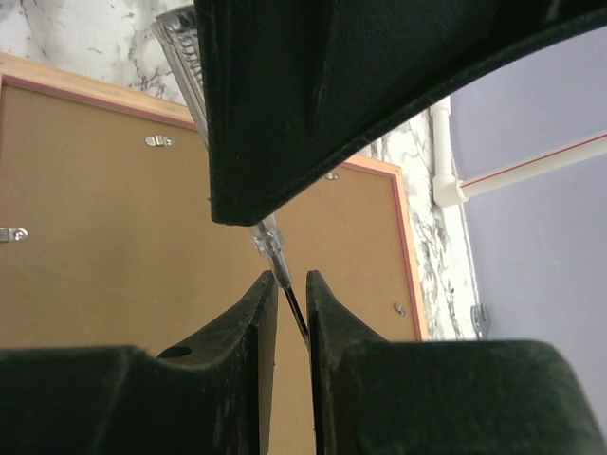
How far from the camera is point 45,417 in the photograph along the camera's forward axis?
0.030 m

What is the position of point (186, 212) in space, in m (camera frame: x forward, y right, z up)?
(0.300, -0.097, 0.014)

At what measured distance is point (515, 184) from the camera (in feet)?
1.964

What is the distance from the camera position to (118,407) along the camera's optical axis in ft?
0.109

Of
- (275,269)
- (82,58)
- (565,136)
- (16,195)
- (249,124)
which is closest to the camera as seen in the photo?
(249,124)

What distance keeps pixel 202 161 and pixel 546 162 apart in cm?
41.3

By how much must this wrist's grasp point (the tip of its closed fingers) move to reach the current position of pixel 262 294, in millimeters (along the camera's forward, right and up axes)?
(-34, -8, 0)

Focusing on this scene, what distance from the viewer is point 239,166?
9.1 cm

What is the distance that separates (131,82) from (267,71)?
0.281 m

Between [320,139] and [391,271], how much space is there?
1.267 ft

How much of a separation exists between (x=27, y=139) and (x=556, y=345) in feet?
2.143

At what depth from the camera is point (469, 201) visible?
654mm

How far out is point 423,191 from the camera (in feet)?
1.870

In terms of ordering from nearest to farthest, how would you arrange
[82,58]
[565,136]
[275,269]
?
1. [275,269]
2. [82,58]
3. [565,136]

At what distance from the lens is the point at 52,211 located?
0.787 ft

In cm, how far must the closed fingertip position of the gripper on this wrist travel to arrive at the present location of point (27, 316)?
17.9

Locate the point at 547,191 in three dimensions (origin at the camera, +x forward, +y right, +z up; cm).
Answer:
(56.2, 36.8, 5.8)

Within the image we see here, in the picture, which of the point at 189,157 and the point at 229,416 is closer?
the point at 229,416

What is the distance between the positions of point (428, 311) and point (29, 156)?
1.523 ft

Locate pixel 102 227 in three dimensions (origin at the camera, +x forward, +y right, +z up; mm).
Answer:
(257, -142, 2)

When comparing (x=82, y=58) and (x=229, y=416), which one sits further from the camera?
(x=82, y=58)

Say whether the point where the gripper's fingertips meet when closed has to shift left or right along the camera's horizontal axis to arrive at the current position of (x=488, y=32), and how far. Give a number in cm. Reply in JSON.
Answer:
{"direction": "right", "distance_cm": 4.0}

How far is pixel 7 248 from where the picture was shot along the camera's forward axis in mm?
220

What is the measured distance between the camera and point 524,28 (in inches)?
2.57

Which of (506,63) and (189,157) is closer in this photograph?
(506,63)

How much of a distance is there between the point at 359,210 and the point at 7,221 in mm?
329

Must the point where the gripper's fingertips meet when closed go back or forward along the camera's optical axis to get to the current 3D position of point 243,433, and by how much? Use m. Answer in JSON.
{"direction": "back", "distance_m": 0.077}
